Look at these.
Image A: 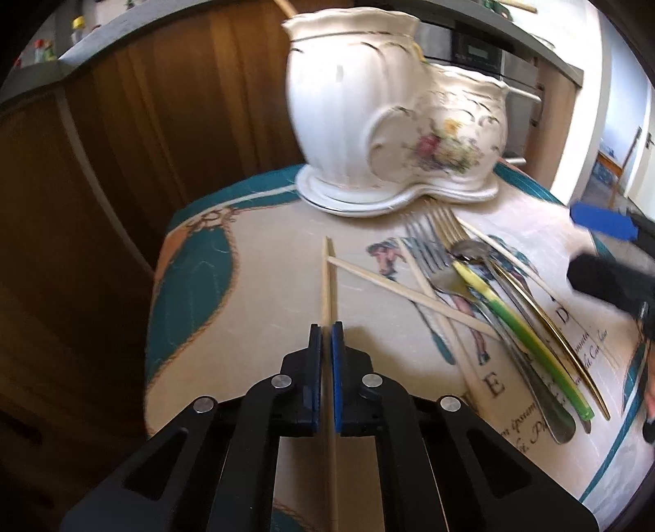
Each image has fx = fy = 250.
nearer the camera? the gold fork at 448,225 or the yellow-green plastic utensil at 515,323 the yellow-green plastic utensil
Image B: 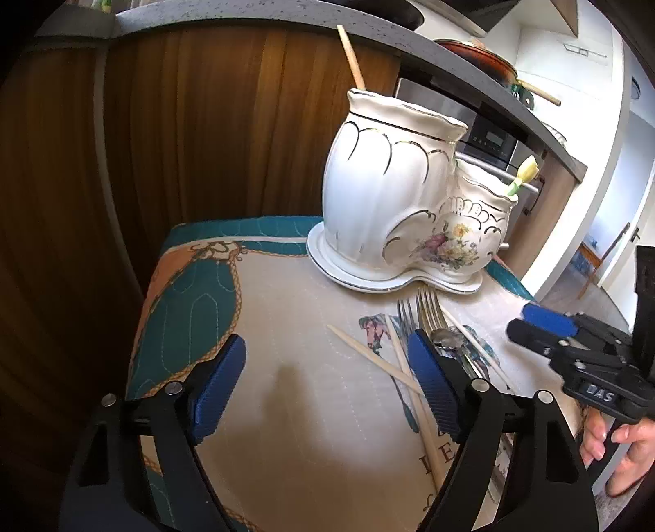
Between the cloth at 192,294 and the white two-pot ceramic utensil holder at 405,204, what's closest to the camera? the white two-pot ceramic utensil holder
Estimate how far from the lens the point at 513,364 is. 174 mm
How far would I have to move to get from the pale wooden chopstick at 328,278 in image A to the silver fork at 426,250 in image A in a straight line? 71 mm
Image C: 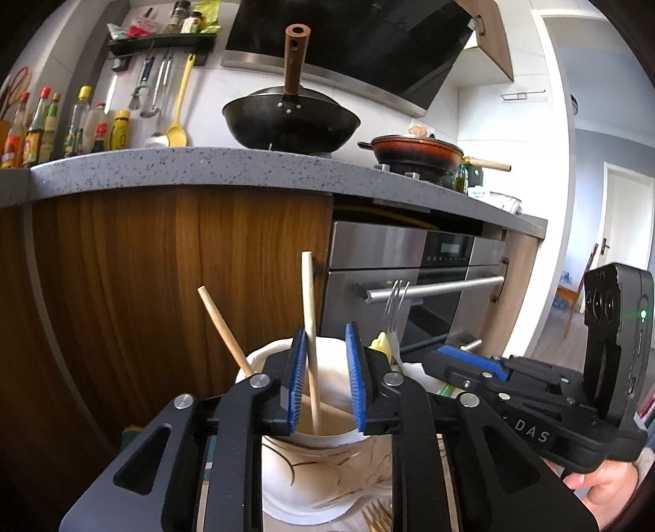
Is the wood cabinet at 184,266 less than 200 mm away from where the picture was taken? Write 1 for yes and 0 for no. 0
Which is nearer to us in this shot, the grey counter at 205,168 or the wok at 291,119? the grey counter
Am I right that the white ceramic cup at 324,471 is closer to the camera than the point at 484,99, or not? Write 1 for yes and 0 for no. 1
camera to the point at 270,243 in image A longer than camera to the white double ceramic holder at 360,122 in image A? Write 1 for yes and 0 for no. 1
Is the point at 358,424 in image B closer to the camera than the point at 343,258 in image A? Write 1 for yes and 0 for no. 1
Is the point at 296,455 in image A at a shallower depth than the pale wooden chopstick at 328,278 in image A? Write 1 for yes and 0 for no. 1
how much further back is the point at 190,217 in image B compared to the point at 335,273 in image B 188 mm
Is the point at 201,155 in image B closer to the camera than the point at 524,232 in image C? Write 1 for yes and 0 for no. 1
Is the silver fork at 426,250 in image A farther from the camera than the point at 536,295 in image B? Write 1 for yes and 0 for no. 0
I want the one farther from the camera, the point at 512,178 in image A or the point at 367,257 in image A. the point at 512,178 in image A
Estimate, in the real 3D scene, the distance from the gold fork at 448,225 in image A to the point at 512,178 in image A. 156 mm
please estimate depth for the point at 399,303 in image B 210 mm
